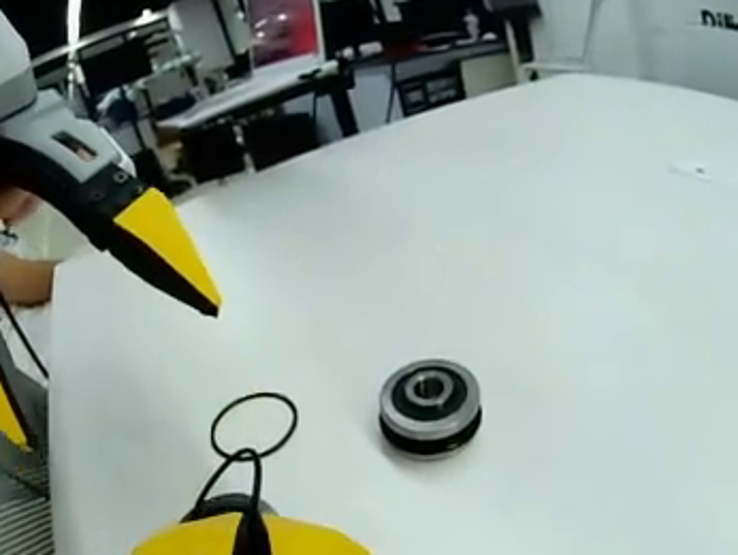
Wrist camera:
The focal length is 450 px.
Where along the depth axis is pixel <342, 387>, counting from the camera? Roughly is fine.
Roughly 8 inches from the viewpoint.
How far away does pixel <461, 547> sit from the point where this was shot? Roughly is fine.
Looks like 5 inches.
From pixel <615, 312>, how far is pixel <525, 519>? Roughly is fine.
Close to 5 inches.
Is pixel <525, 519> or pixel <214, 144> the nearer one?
Pixel <525, 519> sits closer.
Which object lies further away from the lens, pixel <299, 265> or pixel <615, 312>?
Farther: pixel <299, 265>
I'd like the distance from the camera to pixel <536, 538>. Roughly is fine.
Maybe 5 inches.
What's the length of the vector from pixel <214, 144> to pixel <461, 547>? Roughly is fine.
They're about 132 inches apart.
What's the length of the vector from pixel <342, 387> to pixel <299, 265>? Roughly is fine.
Close to 5 inches.
